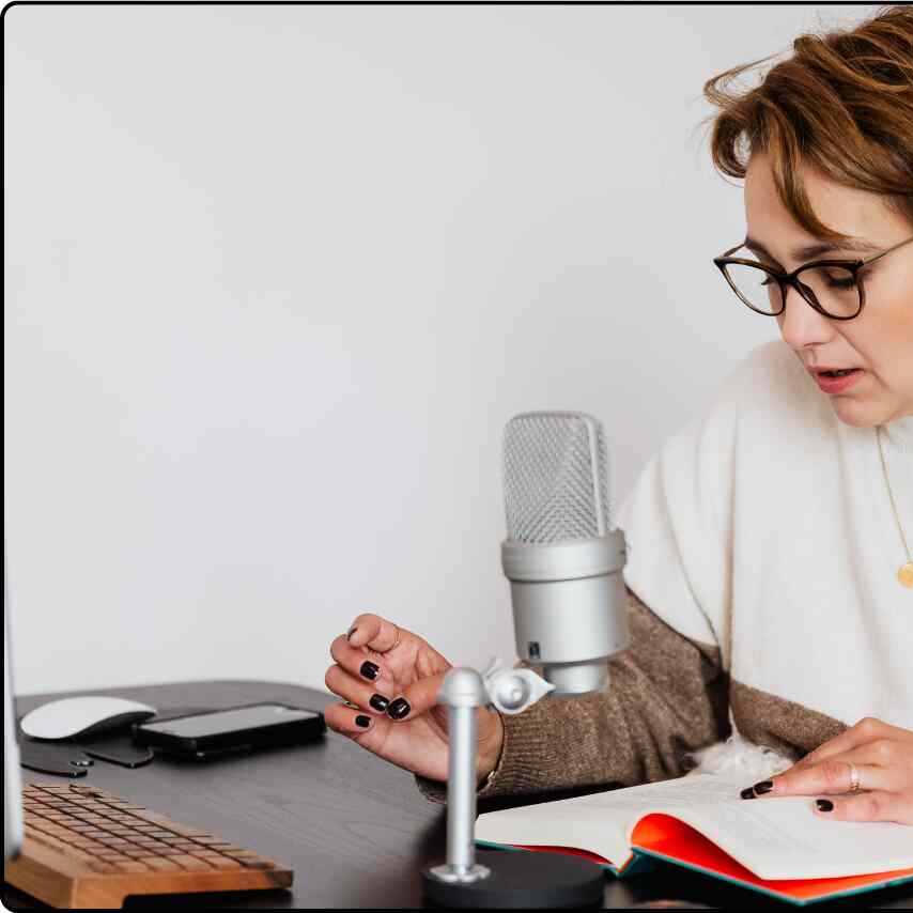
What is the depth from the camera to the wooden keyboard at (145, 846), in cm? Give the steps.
Opposite edges: (23, 822), (291, 888)
Actual size across the view ≈ 18.7 cm
Size in the image = √((291 − 23)² + (888 − 822)²) = 276 px
Focal length ≈ 1640 px
Distance = focal length × actual size / size in the image = 1640 × 18.7 / 276 = 111.1 cm
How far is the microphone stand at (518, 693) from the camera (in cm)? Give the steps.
Opposite edges: (517, 667), (517, 908)
Actual size across the view ≈ 15.6 cm
Size in the image = 908 − 667 = 241 px
Distance = focal length × actual size / size in the image = 1640 × 15.6 / 241 = 106.2 cm
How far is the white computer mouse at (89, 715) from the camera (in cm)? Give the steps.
Opposite edges: (21, 733), (150, 705)
Actual size across the view ≈ 12.9 cm
Size in the image = √((150 − 21)² + (733 − 705)²) = 132 px
Distance = focal length × actual size / size in the image = 1640 × 12.9 / 132 = 160.3 cm
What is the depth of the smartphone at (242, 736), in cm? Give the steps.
Opposite edges: (140, 745), (324, 717)
Actual size across the view ≈ 17.9 cm
Size in the image = √((324 − 140)² + (745 − 717)²) = 186 px
Distance = focal length × actual size / size in the image = 1640 × 17.9 / 186 = 157.8 cm
